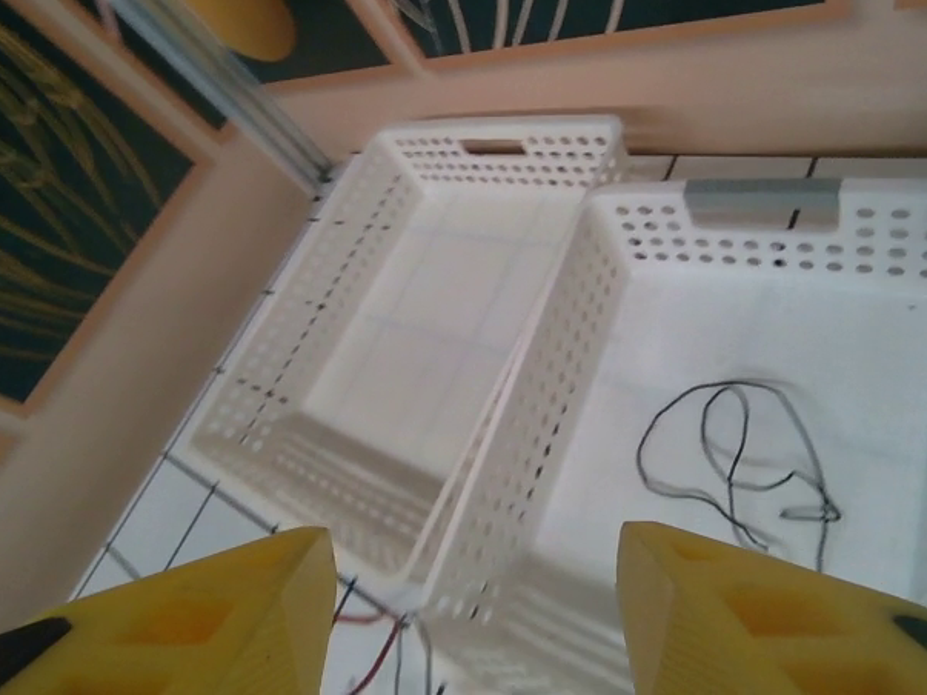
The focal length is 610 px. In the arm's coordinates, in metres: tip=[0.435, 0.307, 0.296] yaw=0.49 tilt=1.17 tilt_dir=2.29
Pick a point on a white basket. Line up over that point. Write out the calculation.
White basket: pixel (829, 309)
Spot straight below the gripper: below the picture
Gap right in the picture ≈ 0.101 m
Gap up in the picture ≈ 0.196 m
Picture right, in the arm's axes = (cos(yaw), sin(yaw)) = (cos(0.49), sin(0.49)) = (0.882, 0.471)
Picture up, in the arm's axes = (-sin(yaw), cos(yaw)) = (-0.471, 0.882)
Move = gap right × picture right + gap up × picture up = 0.101 × (0.882, 0.471) + 0.196 × (-0.471, 0.882) = (-0.003, 0.220) m
Goal = tip + move = (0.435, 0.307) + (-0.003, 0.220) = (0.432, 0.527) m
Distance to move = √((-0.003)² + 0.220²) = 0.220 m
Lined up before the move (within 0.02 m)? 0.220 ≥ 0.02, so no
